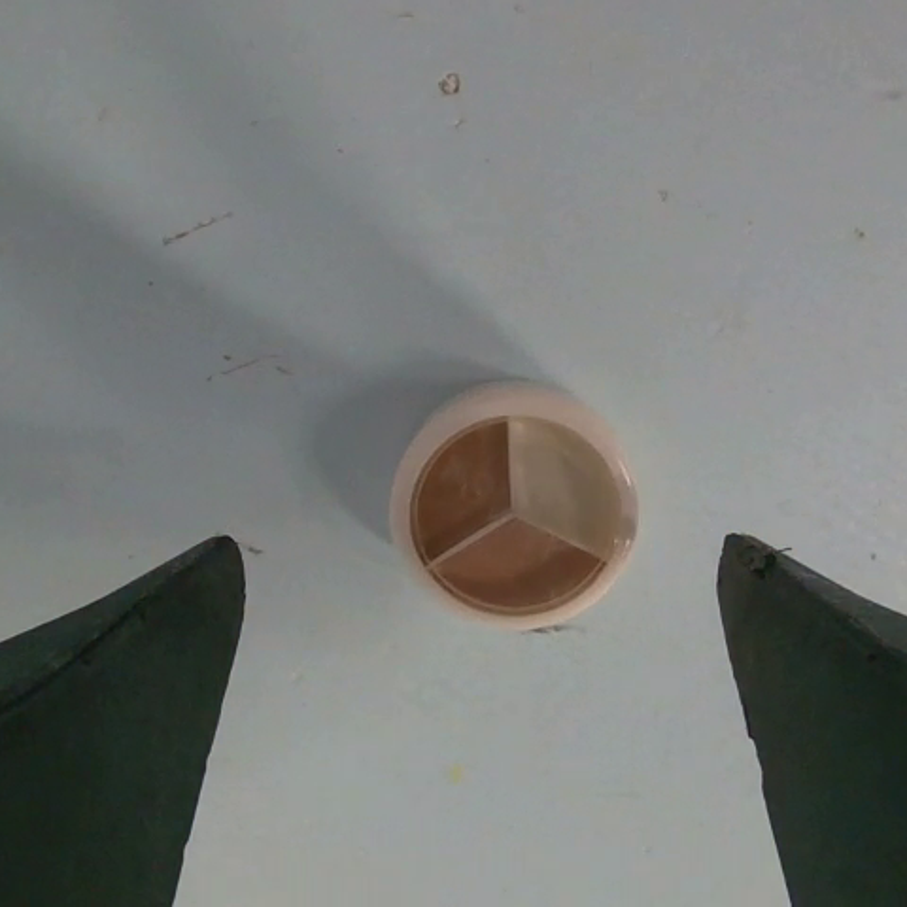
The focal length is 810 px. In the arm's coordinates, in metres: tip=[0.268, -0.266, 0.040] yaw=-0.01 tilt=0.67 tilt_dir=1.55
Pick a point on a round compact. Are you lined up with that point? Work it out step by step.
Round compact: pixel (514, 505)
Going straight down, the gripper lands at: (479, 531)
Error right in the picture ≈ 0.007 m
Error up in the picture ≈ 0.005 m
Picture right, in the arm's axes = (cos(yaw), sin(yaw)) = (cos(-0.01), sin(-0.01)) = (1.000, -0.010)
Picture up, in the arm's axes = (-sin(yaw), cos(yaw)) = (0.010, 1.000)
Move = error right · picture right + error up · picture up = 0.007 · (1.000, -0.010) + 0.005 · (0.010, 1.000) = (0.007, 0.005) m
Target = tip + move = (0.268, -0.266) + (0.007, 0.005) = (0.275, -0.261) m
Distance to move = √(0.007² + 0.005²) = 0.009 m
Lined up (within 0.02 m)? 0.009 < 0.02, so yes
